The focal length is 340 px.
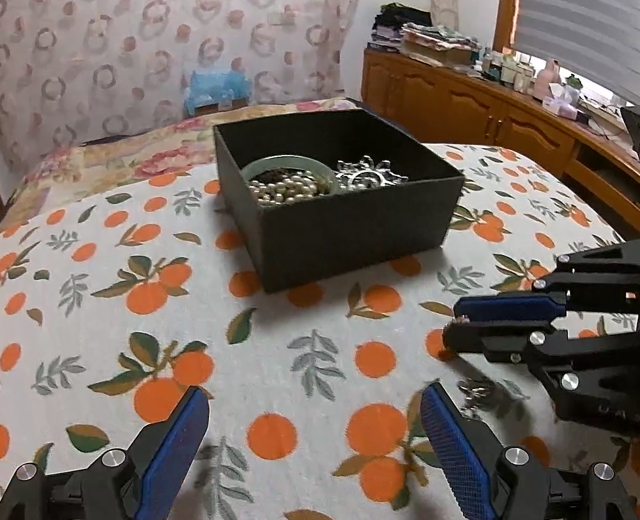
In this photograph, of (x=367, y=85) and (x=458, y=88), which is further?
(x=367, y=85)

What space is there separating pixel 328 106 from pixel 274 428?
1438 mm

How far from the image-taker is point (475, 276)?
206 mm

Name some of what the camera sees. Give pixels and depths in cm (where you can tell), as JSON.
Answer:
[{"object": "wooden cabinet", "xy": [506, 105], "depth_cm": 120.1}, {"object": "floral bed", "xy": [142, 154], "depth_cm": 103.0}, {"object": "black open box", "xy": [348, 225], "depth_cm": 17.2}, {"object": "pearl string", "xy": [283, 187]}]

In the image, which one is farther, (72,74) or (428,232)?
(72,74)

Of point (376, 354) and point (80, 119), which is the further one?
point (80, 119)

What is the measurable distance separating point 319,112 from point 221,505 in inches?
10.48

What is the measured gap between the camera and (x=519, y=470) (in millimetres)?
58

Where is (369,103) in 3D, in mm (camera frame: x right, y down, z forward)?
(348, -1111, 2169)

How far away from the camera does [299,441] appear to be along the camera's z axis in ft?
0.406

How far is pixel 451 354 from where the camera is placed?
0.525ft

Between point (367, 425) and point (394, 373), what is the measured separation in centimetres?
3.1

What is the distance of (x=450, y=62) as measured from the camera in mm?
1465

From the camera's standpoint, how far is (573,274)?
137mm

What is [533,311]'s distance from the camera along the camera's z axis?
0.140 m

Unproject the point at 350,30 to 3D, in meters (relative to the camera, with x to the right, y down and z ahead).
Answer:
(0.202, -1.541, 1.848)

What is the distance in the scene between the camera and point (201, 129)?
1.165 meters

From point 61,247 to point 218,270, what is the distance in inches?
5.76
